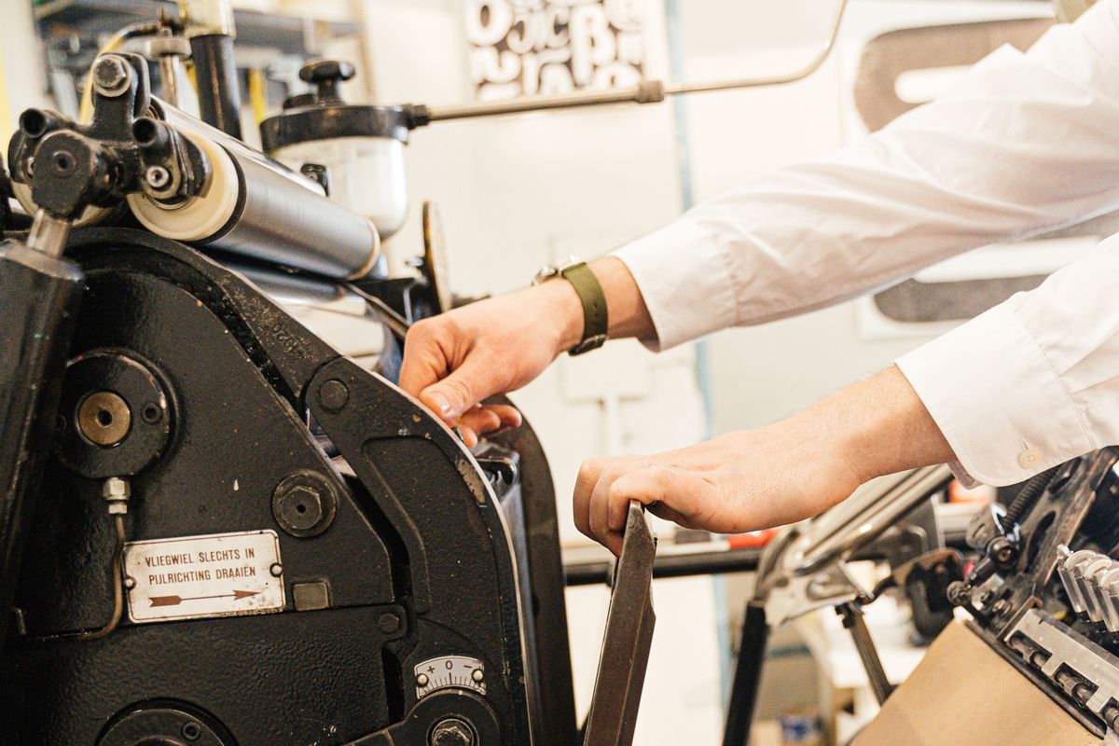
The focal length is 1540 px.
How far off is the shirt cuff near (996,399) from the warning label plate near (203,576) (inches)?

18.2 in

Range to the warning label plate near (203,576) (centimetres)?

84.4 cm

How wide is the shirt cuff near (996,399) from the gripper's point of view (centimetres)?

9.9 cm

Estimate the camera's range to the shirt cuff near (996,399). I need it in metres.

0.897 m

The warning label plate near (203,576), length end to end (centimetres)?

8.6 cm

